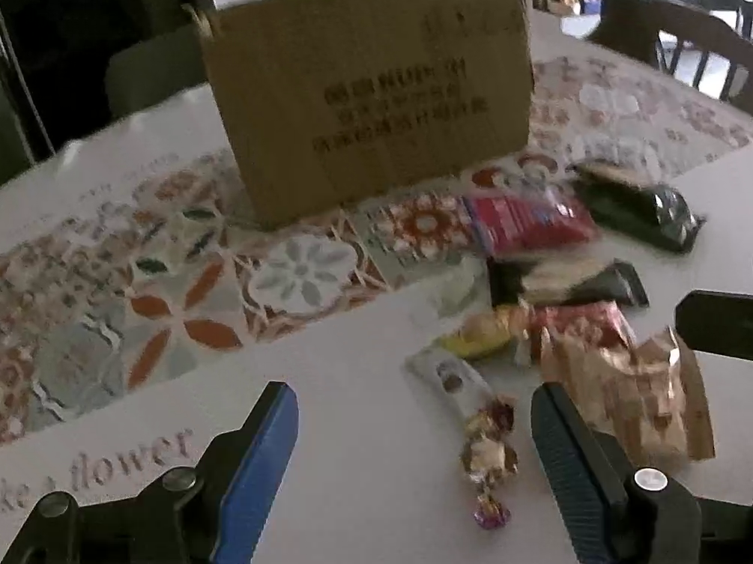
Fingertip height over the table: 3.1 in
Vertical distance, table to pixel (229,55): 5.3 in
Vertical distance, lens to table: 7.7 in
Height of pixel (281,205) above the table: 0.7 in
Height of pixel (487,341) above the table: 0.7 in
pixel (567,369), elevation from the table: 1.2 in
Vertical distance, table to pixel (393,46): 4.4 in
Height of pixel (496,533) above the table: 0.0 in
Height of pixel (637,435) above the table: 1.0 in
